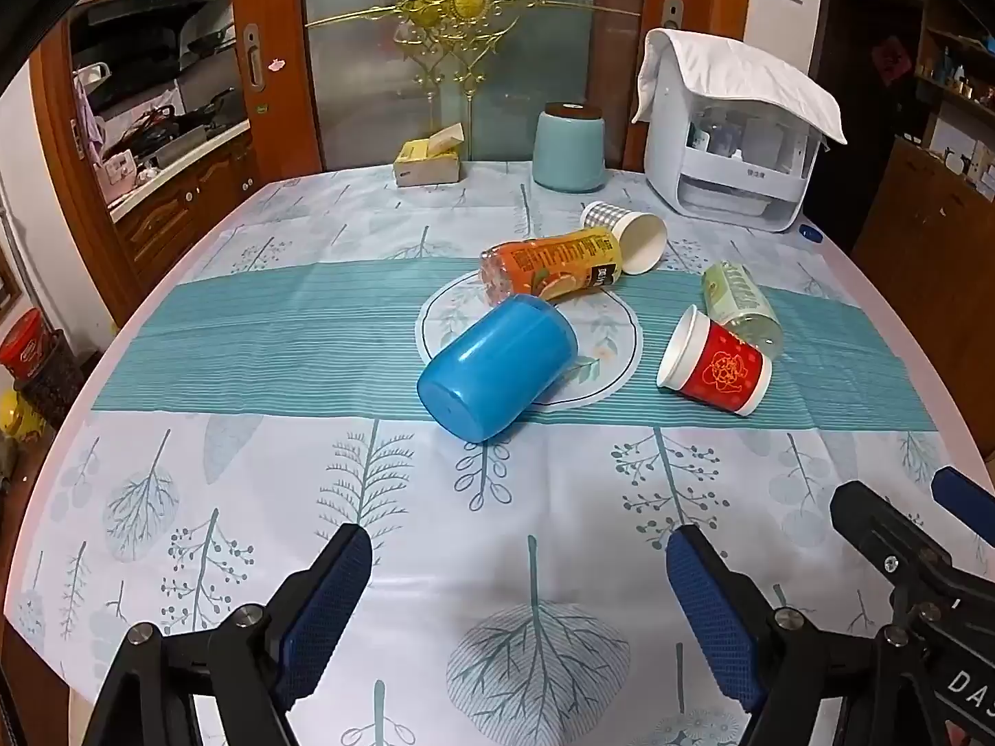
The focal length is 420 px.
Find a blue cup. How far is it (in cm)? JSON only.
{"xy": [487, 375], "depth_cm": 25.9}
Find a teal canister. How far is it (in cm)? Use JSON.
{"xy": [568, 158], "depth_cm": 52.8}
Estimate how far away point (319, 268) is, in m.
0.43
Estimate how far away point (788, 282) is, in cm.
46.0
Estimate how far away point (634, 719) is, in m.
0.18
